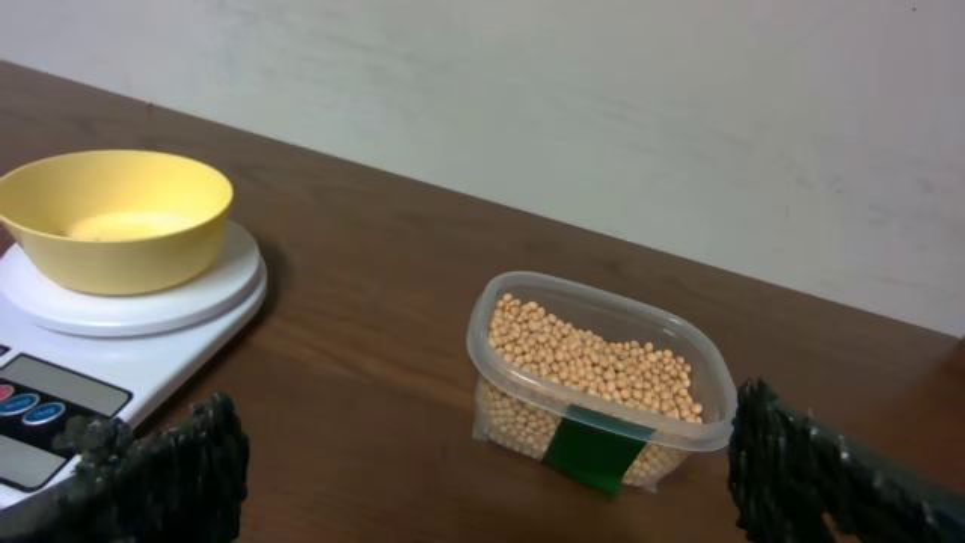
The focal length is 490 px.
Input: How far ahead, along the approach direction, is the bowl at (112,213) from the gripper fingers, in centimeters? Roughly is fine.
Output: Roughly 24 centimeters
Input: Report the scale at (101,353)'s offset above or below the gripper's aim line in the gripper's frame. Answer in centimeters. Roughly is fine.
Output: Down 8 centimeters
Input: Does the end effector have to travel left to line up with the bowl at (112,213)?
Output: Yes
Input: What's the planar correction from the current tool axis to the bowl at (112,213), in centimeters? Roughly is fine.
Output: Left 25 centimeters / down 3 centimeters
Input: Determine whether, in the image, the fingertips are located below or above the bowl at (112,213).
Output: Below
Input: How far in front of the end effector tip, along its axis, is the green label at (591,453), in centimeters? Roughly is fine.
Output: Roughly 14 centimeters
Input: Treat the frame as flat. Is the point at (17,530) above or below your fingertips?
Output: Below
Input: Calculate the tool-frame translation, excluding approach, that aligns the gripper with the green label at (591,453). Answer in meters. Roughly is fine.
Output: Right 0.06 meters / down 0.14 meters
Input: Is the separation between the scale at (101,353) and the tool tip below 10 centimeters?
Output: No
